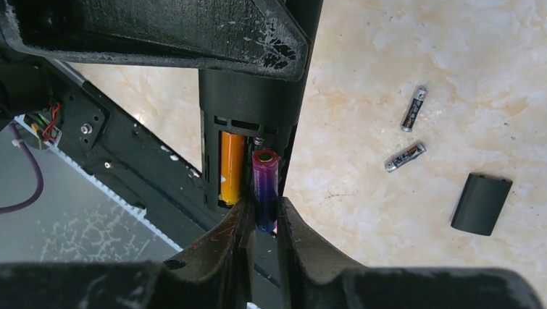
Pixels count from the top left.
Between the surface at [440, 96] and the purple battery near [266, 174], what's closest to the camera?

purple battery near [266, 174]

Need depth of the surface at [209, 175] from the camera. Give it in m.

0.144

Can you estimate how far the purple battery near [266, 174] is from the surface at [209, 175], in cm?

3.4

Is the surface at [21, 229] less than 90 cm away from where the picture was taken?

Yes

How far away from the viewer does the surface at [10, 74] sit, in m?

0.345

